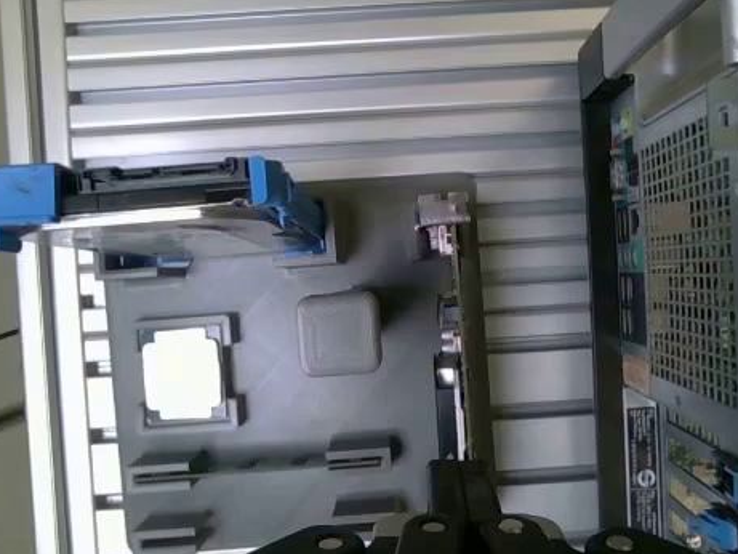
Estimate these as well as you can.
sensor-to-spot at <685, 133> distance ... 0.251m.
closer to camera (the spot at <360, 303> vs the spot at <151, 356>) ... The spot at <360, 303>.
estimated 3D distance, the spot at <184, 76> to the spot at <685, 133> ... 0.275m.
